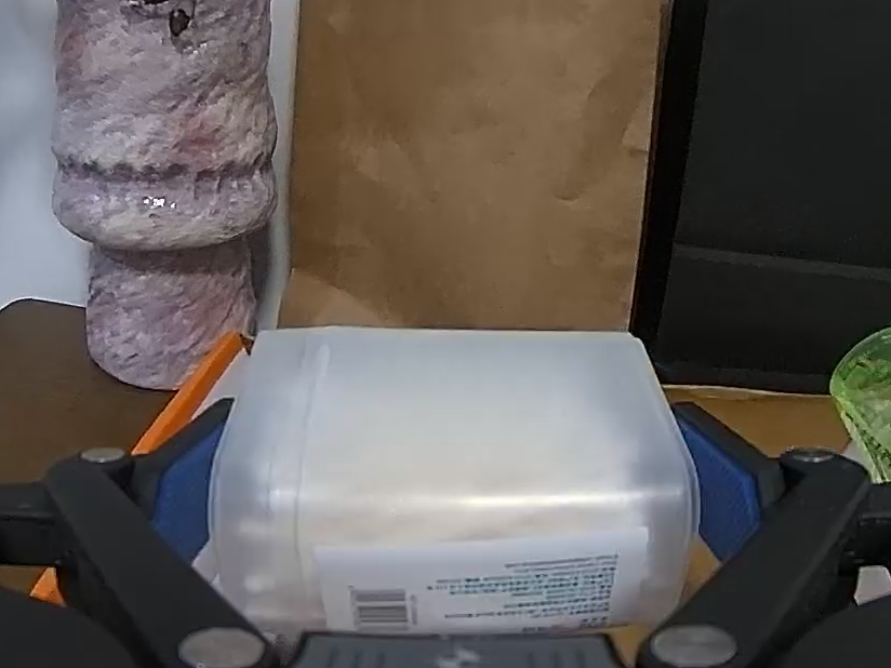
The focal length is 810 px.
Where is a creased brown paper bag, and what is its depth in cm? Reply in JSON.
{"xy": [474, 87], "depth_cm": 43.0}
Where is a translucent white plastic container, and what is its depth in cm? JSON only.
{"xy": [425, 482], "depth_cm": 11.0}
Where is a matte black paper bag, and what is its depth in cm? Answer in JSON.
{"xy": [888, 67], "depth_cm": 36.0}
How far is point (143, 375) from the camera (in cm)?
44.3
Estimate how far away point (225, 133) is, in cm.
41.1
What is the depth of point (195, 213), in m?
0.408
